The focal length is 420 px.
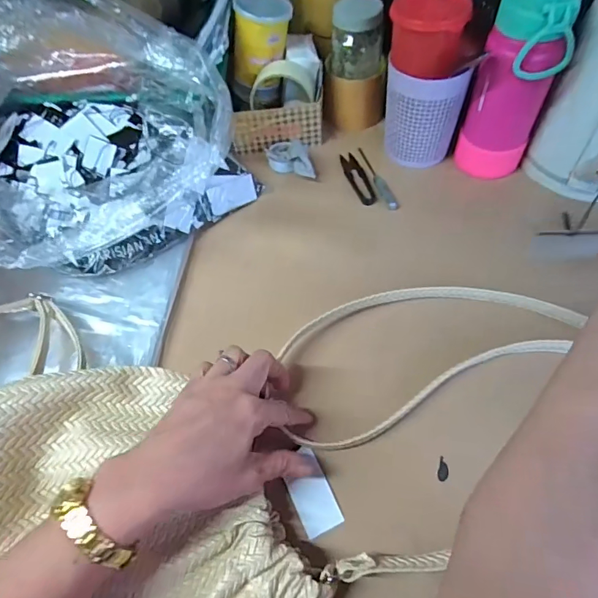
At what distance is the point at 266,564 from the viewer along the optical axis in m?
0.277

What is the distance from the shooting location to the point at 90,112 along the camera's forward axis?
499 millimetres

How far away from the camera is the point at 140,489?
25.2 cm

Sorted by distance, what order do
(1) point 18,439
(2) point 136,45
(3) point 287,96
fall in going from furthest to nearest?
(3) point 287,96 > (2) point 136,45 > (1) point 18,439

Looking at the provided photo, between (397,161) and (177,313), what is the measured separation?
336mm

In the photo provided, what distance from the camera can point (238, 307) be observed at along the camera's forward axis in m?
0.466

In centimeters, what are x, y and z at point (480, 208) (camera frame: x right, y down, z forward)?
(20.4, -10.2, 47.5)

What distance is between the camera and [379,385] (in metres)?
0.386

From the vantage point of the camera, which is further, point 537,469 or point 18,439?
point 18,439

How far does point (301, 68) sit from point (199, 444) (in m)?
0.465

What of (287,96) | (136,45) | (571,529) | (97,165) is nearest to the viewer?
(571,529)

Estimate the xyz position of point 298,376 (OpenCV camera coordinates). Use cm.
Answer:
(-0.1, 7.2, 39.2)

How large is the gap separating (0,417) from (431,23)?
0.511m

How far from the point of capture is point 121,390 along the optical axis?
1.172ft

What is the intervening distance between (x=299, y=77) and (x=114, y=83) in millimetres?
230

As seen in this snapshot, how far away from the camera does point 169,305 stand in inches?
17.39

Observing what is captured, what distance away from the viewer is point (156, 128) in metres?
0.476

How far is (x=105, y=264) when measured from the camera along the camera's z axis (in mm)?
451

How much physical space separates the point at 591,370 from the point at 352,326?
0.247 meters

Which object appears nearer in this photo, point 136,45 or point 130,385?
point 130,385

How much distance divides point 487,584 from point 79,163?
0.530 meters

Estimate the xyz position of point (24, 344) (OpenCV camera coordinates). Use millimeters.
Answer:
(-286, 48, 440)

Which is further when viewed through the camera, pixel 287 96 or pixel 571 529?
pixel 287 96
